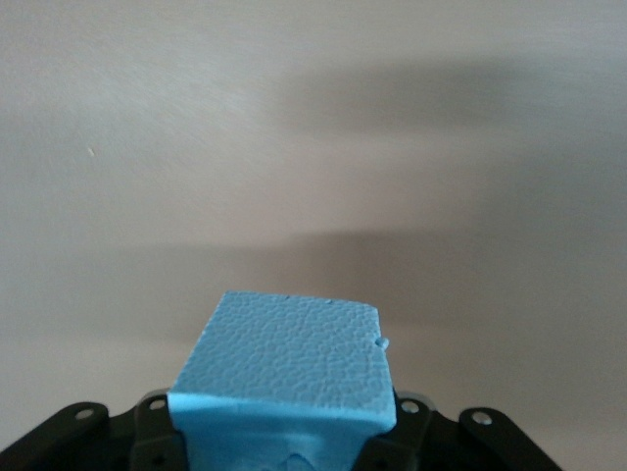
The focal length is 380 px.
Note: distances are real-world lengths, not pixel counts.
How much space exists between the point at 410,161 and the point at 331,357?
12.0cm

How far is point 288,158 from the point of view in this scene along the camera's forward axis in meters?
0.20

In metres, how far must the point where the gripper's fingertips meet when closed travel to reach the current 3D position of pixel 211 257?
0.09

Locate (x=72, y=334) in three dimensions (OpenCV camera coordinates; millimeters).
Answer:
(-156, 60, 240)

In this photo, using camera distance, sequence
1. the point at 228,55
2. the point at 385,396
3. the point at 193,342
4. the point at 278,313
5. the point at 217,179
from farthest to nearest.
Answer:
1. the point at 193,342
2. the point at 217,179
3. the point at 228,55
4. the point at 278,313
5. the point at 385,396

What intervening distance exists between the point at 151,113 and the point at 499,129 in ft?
0.58

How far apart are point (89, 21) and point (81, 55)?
1.6 centimetres

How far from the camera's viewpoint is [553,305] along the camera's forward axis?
8.69 inches

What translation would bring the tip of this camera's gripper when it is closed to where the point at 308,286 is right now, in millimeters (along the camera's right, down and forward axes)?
(5, -35, 58)

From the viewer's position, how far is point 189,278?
0.22 m

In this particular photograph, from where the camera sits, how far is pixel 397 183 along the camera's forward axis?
200mm

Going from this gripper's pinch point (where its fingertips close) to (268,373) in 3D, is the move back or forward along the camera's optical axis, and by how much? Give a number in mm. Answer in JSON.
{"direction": "back", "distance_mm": 60}

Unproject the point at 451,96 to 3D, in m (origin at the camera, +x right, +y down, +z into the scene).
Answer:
(0.066, -0.070, 0.184)

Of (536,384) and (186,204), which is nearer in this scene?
(186,204)

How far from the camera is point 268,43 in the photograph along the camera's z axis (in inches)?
7.07

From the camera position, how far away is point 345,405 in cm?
9.7

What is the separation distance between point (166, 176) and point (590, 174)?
22.2 cm

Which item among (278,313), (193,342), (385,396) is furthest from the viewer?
(193,342)

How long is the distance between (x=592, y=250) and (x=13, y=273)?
336 millimetres

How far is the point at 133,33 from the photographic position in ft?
0.59

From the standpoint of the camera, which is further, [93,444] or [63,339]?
[63,339]

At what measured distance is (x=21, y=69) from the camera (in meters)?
0.19

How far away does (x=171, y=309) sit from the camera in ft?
0.76

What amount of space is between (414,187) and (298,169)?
62 millimetres

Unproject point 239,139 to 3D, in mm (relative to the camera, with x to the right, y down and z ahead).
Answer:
(-40, -51, 195)

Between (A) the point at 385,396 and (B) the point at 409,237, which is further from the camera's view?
(B) the point at 409,237

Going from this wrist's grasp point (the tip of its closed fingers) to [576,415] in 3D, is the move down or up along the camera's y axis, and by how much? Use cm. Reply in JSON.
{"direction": "down", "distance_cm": 5.3}
